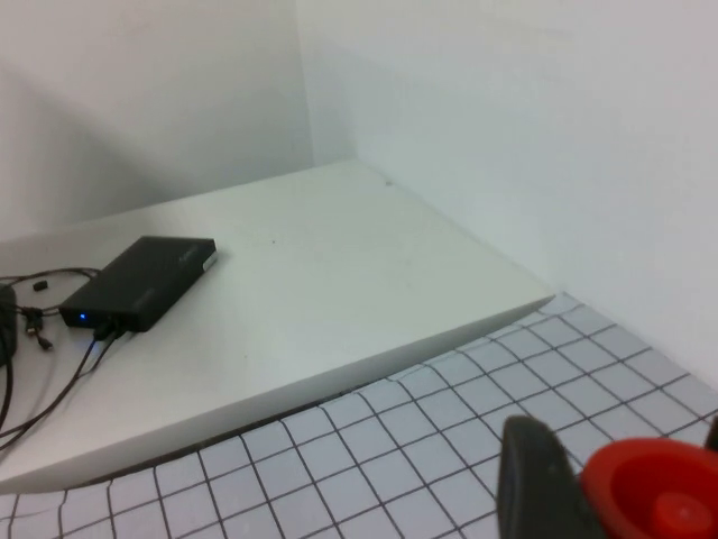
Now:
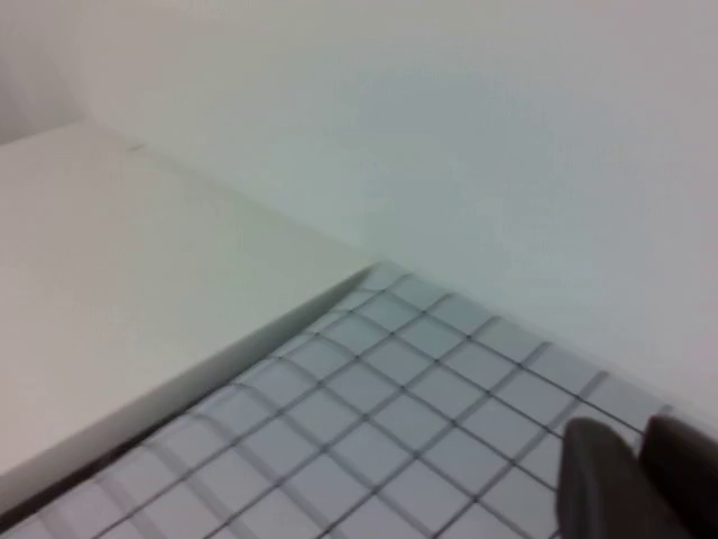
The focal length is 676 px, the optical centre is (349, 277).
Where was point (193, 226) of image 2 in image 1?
[413, 247]
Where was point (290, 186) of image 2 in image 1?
[494, 223]
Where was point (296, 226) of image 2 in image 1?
[495, 256]
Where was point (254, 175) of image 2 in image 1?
[467, 212]
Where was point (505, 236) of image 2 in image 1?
[662, 277]
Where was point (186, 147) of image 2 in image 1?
[418, 186]
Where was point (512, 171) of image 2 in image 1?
[669, 223]
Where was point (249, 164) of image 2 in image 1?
[464, 203]
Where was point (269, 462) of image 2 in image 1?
[437, 418]
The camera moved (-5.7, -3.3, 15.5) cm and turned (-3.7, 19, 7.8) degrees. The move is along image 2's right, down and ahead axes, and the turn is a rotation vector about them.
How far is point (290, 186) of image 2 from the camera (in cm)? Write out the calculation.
Same point in image 1: (494, 223)
Lens distortion: small
Without the rotation = (494, 223) rotated by (3.7, -19, -7.8) degrees = (256, 176)
Disparity in x = 256 - 290 = -34 px
Pixels from centre = 256 - 349 = -93 px
Depth = (focal length * move right - pixels from centre * move ahead) / disparity = (676 * (-5.7) - (-93) * 15.5) / (-34) = (-3853.2 - (-1441.5)) / (-34) = -2411.7 / (-34) = 70.9 cm
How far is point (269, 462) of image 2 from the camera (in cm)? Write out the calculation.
Same point in image 1: (437, 418)
Lens distortion: small
Without the rotation = (437, 418) rotated by (3.7, -19, -7.8) degrees = (227, 376)
Disparity in y = 376 - 462 = -86 px
Pixels from centre = 376 - 277 = 99 px
Depth = (focal length * move down - pixels from centre * move ahead) / disparity = (676 * (-3.3) - 99 * 15.5) / (-86) = (-2230.8 - 1534.5) / (-86) = -3765.3 / (-86) = 43.8 cm
